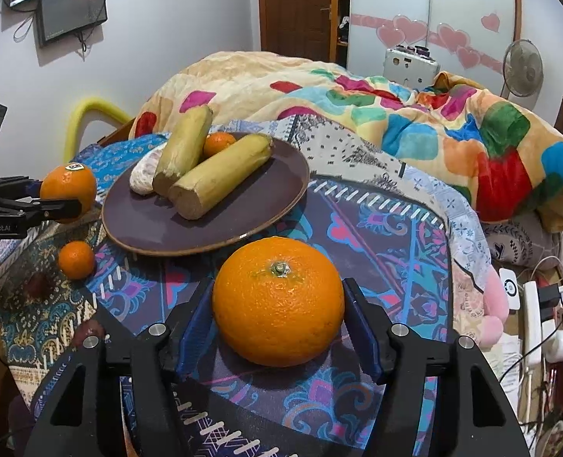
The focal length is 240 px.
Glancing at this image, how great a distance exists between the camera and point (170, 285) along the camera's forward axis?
146 millimetres

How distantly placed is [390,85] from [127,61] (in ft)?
4.667

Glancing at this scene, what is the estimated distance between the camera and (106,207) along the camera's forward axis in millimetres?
175

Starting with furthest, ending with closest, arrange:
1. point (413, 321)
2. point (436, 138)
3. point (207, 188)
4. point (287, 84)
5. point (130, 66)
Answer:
point (130, 66) → point (287, 84) → point (436, 138) → point (207, 188) → point (413, 321)

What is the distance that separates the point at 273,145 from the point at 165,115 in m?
0.536

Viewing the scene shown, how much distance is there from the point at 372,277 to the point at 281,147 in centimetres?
16.1

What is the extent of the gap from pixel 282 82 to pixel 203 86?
21.7 cm

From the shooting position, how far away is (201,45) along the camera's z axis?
1466mm

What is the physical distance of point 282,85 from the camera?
0.530 meters

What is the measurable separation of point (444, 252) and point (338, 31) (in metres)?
2.013

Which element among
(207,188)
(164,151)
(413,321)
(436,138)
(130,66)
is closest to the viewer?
(413,321)

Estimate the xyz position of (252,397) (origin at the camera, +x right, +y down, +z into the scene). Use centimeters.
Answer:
(-1.4, 8.7, 10.0)

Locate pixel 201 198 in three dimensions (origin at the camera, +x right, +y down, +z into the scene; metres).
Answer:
(-0.056, -0.021, 0.163)

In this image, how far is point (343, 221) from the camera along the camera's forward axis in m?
0.188

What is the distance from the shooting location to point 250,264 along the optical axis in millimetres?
101

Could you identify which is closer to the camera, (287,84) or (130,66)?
(287,84)

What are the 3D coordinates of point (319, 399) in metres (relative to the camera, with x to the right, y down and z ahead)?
(0.020, 0.088, 0.099)

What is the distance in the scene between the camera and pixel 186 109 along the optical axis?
1.687 feet

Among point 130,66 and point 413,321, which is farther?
point 130,66

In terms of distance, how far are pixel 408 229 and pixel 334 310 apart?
123mm

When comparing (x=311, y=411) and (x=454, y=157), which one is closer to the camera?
(x=311, y=411)

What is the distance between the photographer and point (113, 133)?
583 millimetres

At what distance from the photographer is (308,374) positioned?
0.110m
